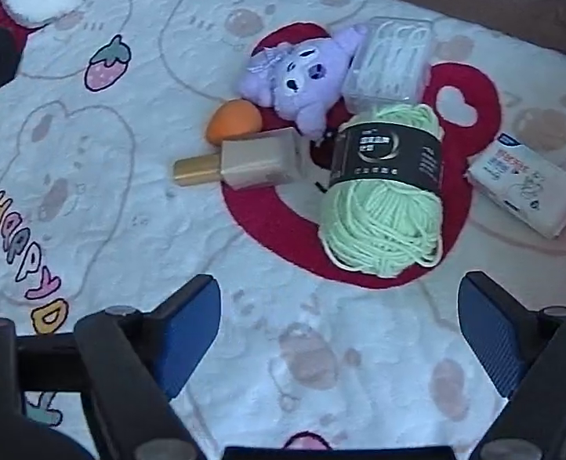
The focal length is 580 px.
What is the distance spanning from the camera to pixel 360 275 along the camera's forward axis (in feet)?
1.32

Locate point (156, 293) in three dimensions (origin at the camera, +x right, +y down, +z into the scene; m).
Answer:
(-0.097, 0.050, 0.439)

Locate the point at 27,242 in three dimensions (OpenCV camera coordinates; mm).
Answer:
(-239, 17, 510)

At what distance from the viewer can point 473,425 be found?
326 mm

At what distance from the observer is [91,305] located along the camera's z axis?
45.6 cm

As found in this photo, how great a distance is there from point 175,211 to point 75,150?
0.16 m

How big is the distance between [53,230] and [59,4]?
33.1cm

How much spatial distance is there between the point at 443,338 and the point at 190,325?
0.901ft

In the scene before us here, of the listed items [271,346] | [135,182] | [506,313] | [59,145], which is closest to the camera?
[506,313]

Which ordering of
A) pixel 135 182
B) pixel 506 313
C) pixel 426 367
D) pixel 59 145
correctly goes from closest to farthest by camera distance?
pixel 506 313 → pixel 426 367 → pixel 135 182 → pixel 59 145

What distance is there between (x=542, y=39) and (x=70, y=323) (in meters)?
0.45

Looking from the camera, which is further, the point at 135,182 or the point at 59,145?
the point at 59,145

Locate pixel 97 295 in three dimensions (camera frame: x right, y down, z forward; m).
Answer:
(-0.151, 0.055, 0.458)

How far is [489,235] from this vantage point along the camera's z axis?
382 mm

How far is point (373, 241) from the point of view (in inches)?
13.87

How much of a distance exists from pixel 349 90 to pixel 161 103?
0.20 m

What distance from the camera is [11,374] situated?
77mm

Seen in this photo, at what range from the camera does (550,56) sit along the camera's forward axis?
424 mm

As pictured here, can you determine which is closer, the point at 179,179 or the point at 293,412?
the point at 293,412

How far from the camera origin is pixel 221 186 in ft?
1.58

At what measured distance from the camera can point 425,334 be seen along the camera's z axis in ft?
1.20

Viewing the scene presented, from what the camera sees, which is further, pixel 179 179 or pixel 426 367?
pixel 179 179

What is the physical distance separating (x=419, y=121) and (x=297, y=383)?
19.3 centimetres
